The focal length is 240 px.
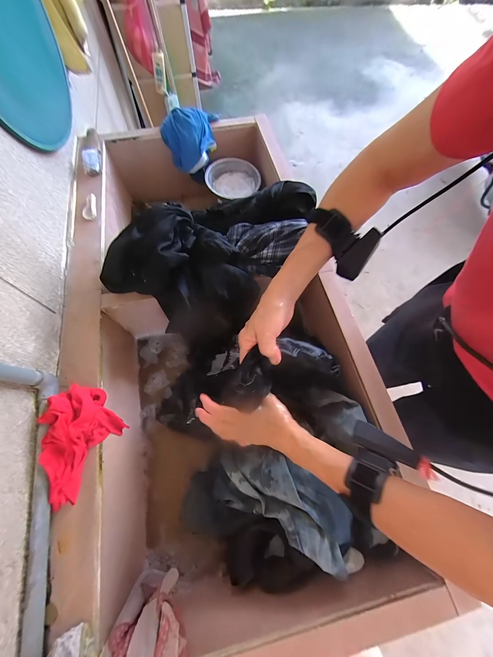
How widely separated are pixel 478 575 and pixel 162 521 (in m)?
0.491

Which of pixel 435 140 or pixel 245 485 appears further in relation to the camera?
pixel 245 485

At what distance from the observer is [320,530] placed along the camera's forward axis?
352mm

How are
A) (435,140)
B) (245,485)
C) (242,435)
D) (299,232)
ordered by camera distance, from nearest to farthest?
(435,140) < (242,435) < (245,485) < (299,232)

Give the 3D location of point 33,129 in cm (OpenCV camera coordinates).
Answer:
(-40.5, -37.9, 46.2)

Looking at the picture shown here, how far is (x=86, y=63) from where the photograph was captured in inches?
25.04

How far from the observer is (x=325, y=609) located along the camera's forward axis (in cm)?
32.4

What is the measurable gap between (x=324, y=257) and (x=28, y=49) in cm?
65.1

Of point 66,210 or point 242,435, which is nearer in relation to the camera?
point 242,435

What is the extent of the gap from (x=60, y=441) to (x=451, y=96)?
57.7 centimetres

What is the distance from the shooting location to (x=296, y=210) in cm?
51.4

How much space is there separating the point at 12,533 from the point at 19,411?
146mm

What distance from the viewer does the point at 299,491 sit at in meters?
0.379

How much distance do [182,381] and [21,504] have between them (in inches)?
12.58

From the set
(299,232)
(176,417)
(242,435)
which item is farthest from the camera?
(176,417)

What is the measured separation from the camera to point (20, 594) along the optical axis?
0.289 m

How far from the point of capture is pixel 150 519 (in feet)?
1.561

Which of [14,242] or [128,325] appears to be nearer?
[14,242]

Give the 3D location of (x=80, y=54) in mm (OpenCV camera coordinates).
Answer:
(-420, -693, 614)

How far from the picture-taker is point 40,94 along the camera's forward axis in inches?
18.46

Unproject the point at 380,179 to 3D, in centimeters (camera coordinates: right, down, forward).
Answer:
(16.2, -18.0, 29.3)

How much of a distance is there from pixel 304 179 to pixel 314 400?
2.420m

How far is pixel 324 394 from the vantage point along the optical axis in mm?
454
